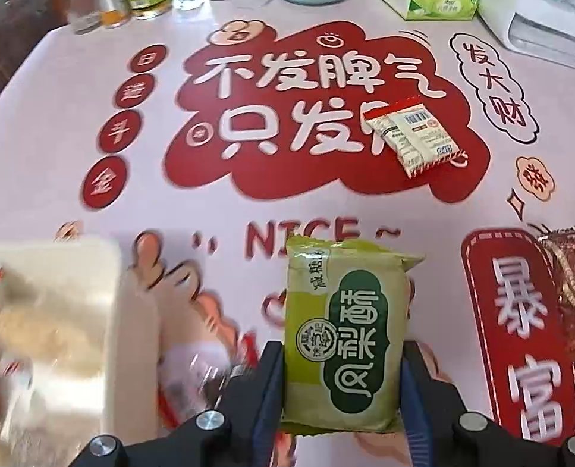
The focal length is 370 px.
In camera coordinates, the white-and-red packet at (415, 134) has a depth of 0.32 meters.
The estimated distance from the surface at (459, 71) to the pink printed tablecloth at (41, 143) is 0.53 meters.
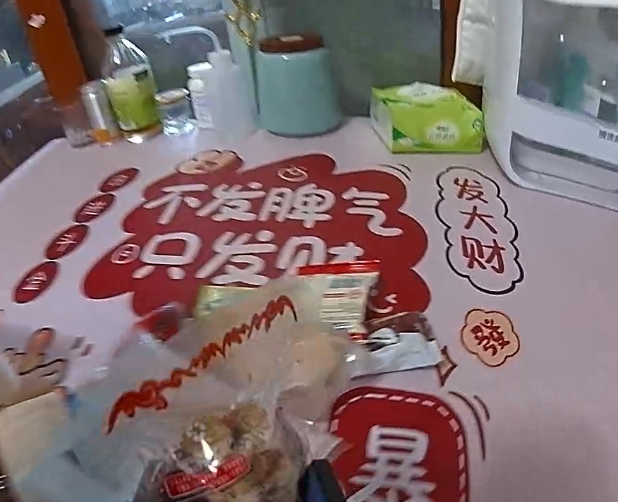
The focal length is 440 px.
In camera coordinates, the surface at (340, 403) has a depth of 0.27 meters.
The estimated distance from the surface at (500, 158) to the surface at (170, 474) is 0.51 meters.
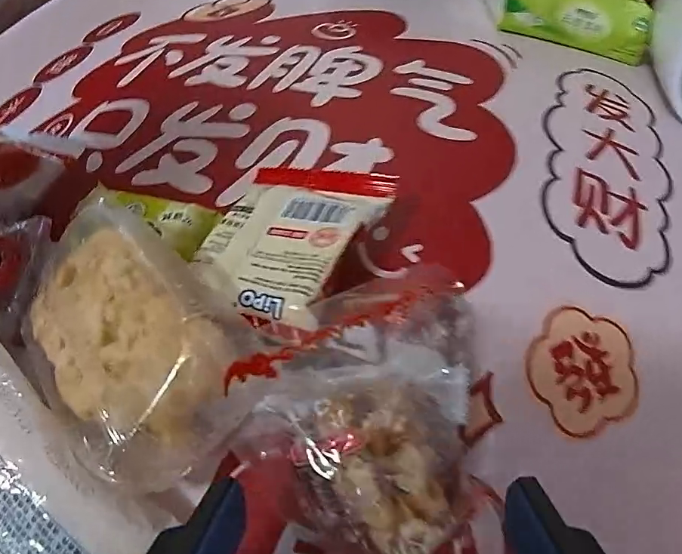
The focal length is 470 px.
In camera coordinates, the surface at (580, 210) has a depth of 0.21 meters.
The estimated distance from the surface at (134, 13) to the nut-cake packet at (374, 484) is 0.49 meters.
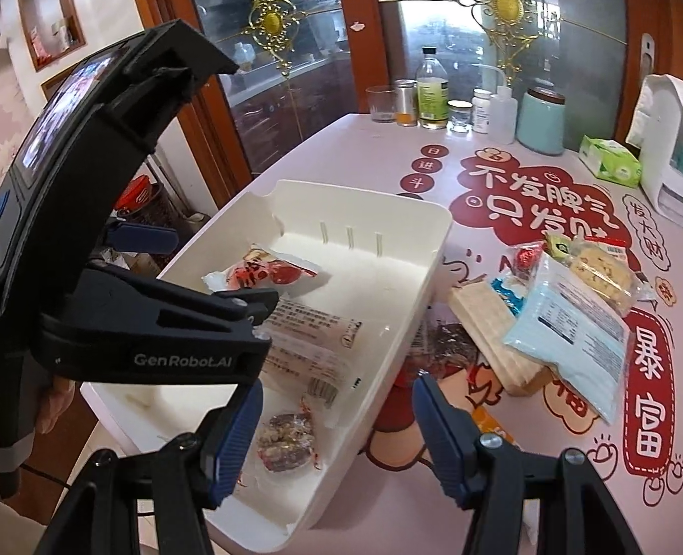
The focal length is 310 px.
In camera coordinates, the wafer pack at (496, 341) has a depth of 0.24 meters.
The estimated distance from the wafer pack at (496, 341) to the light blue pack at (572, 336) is 0.07 meters.
